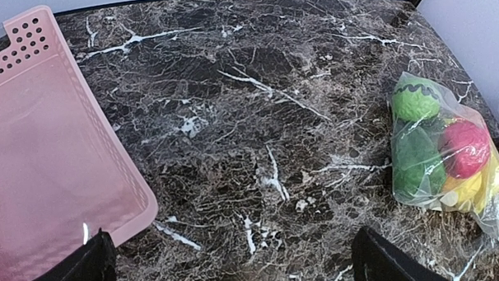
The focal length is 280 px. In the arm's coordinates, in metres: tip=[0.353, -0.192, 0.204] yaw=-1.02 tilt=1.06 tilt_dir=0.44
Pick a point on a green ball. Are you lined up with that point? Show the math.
Green ball: at (415, 100)
Where the gripper would land if lowered straight down: (195, 266)
Gap right in the image ≈ 0.290 m
Gap up in the image ≈ 0.188 m
Image right, in the arm's axes = (cos(yaw), sin(yaw)) = (cos(-1.02), sin(-1.02)) = (0.523, -0.852)
Image up, in the arm's axes = (-sin(yaw), cos(yaw)) = (0.852, 0.523)
Move = gap right × image right + gap up × image up = 0.290 × (0.523, -0.852) + 0.188 × (0.852, 0.523) = (0.312, -0.149) m
Target = tip + move = (0.353, -0.192) + (0.312, -0.149) = (0.665, -0.341) m
Length of the move = √(0.312² + (-0.149)²) = 0.346 m
Lined up (within 0.02 m)? 0.346 ≥ 0.02, so no
